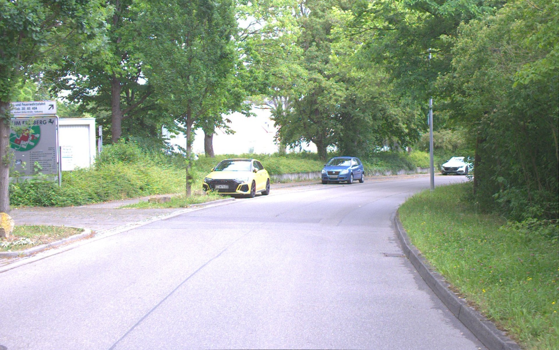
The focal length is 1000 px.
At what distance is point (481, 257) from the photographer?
1296 centimetres

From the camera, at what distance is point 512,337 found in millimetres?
7949

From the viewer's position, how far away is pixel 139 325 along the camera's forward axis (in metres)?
9.25

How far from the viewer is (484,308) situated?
926 cm

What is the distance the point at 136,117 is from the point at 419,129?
33.5 metres

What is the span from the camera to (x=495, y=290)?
1008 cm

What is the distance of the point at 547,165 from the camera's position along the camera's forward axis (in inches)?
812

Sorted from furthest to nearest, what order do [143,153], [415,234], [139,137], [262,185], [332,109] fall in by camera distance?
[332,109] → [139,137] → [143,153] → [262,185] → [415,234]

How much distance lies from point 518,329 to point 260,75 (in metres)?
38.7

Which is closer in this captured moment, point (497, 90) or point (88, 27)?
point (88, 27)

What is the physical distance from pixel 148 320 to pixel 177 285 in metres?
2.58

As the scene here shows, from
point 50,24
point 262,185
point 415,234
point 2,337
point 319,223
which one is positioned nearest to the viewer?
point 2,337

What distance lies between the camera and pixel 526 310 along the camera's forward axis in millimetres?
8288

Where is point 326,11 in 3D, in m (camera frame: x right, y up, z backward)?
(3.02, 9.79, -61.64)

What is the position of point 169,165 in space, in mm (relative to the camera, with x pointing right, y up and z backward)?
(-4578, 235, -42050)

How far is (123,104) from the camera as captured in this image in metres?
46.5

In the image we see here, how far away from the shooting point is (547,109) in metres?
17.9

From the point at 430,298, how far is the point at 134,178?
2502cm

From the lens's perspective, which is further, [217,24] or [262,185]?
[262,185]

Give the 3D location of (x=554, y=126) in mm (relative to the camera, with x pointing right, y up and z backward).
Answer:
(4902, 785, -17676)

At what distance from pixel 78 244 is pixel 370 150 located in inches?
1930

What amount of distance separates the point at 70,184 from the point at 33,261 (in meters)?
16.1

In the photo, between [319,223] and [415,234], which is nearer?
[415,234]
